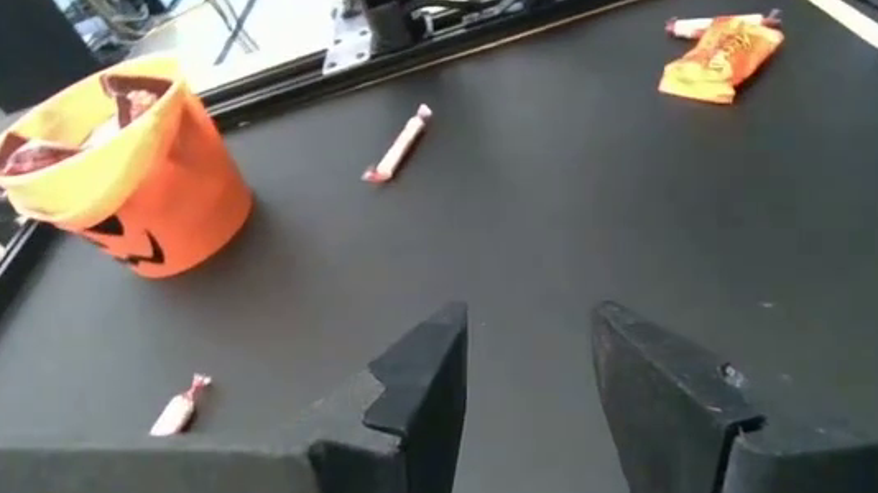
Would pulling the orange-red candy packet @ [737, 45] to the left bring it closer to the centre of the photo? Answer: yes
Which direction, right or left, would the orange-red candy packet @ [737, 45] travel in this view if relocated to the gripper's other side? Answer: left
